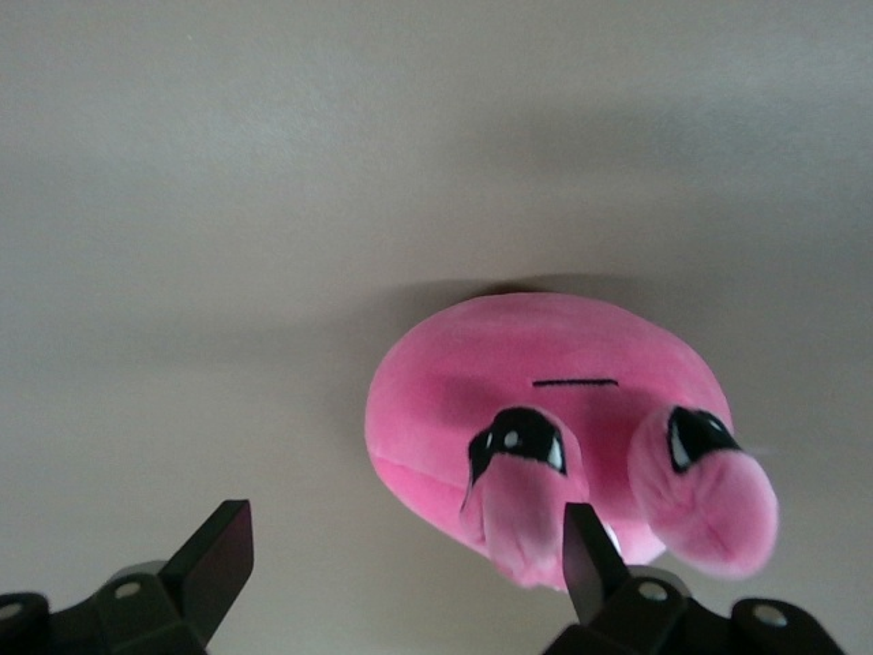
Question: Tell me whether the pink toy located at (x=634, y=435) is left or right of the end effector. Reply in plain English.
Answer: I'd say right.

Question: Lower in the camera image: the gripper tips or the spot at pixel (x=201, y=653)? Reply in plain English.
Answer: The spot at pixel (x=201, y=653) is lower in the camera image.

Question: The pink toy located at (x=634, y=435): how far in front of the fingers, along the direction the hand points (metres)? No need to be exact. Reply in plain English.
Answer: Looks like 0.03 m.

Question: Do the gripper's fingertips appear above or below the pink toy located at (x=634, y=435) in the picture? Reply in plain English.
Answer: The gripper's fingertips appear below the pink toy located at (x=634, y=435) in the picture.

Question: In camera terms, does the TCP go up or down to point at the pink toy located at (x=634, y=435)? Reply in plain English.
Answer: Nudge it up.

